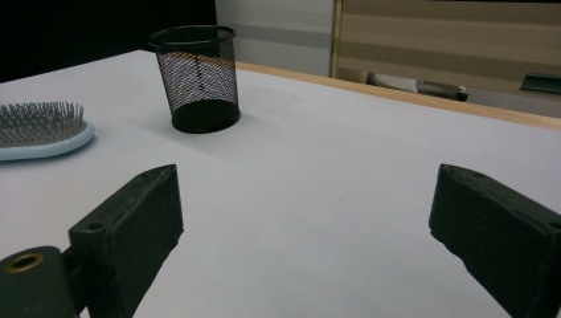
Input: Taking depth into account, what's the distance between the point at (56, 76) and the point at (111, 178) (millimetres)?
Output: The straight-line distance between the point at (56, 76) and the point at (111, 178) is 396 millimetres.
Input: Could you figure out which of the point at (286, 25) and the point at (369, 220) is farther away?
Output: Of the point at (286, 25) and the point at (369, 220), the one with the larger depth is the point at (286, 25).
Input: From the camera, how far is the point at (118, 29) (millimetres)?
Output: Looking through the camera, the point at (118, 29) is about 1377 millimetres away.
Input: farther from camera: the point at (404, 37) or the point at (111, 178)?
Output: Given the point at (404, 37) and the point at (111, 178), the farther one from the lens is the point at (404, 37).
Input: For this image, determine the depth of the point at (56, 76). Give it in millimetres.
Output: The distance between the lens and the point at (56, 76) is 513 millimetres.
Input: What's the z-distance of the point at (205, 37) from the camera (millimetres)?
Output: In this image, the depth of the point at (205, 37) is roughly 330 millimetres.
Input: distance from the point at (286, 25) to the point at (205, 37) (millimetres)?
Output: The real-world distance between the point at (286, 25) and the point at (205, 37) is approximately 1296 millimetres.
